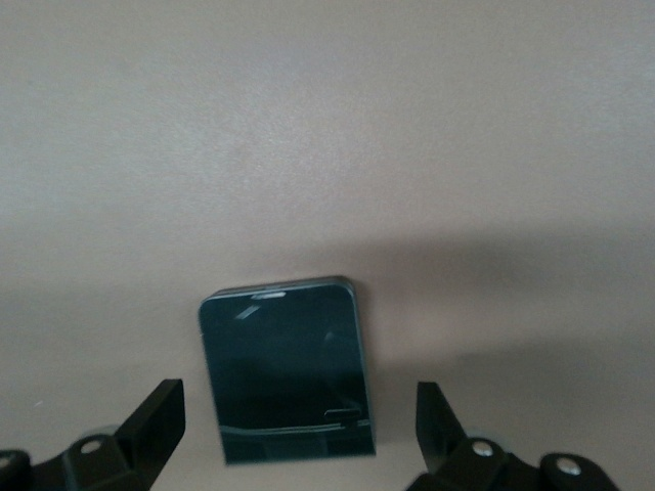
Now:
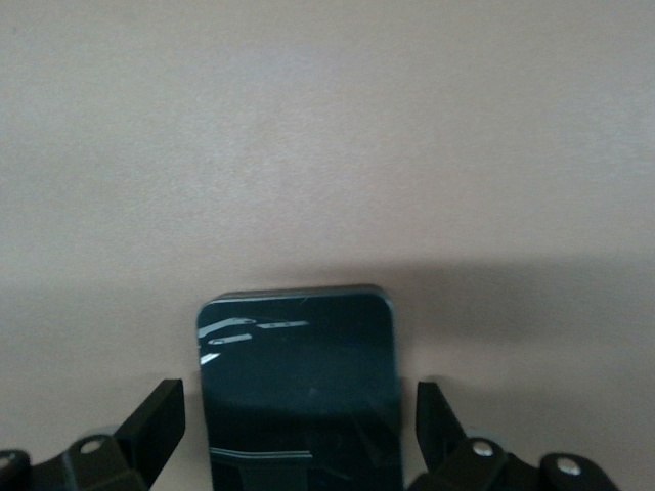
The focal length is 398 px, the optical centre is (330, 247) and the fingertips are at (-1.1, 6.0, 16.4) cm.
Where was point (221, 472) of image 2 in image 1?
[234, 446]
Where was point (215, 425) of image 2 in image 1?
[223, 406]
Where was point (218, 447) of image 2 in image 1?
[228, 425]
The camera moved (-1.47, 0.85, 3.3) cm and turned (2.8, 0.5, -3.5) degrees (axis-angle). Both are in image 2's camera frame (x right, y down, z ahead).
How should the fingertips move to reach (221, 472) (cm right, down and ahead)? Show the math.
In image 1: (234, 446)
Lens distortion: small
Corrected for the turn = (234, 446) rotated by (-2.8, -0.5, 3.5) degrees = (215, 465)
Parallax in y = 465 - 472 = -7 px, too small to triangulate
Depth by eye ≈ 14.5 cm
Right of the camera = (x - centre x) * depth / focal length = (221 - 330) * 14.5 / 398 = -4.0 cm
Down from the camera = (y - centre y) * depth / focal length = (472 - 247) * 14.5 / 398 = 8.2 cm
Offset = (right, down, depth) - fingertips = (-4.0, 8.2, 14.5) - (-1.1, 6.0, 16.4) = (-2.9, 2.2, -1.9) cm
Between the fingers? no
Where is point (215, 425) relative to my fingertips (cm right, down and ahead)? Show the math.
In image 1: (223, 406)
Lens distortion: small
Corrected for the turn = (223, 406) rotated by (-2.8, -0.5, 3.5) degrees = (207, 422)
Parallax in x = 207 - 215 = -8 px, too small to triangulate
Depth by eye ≈ 14.4 cm
Right of the camera = (x - centre x) * depth / focal length = (215 - 330) * 14.4 / 398 = -4.2 cm
Down from the camera = (y - centre y) * depth / focal length = (425 - 247) * 14.4 / 398 = 6.4 cm
Offset = (right, down, depth) - fingertips = (-4.2, 6.4, 14.4) - (-1.1, 6.0, 16.4) = (-3.1, 0.4, -2.0) cm
Between the fingers? maybe
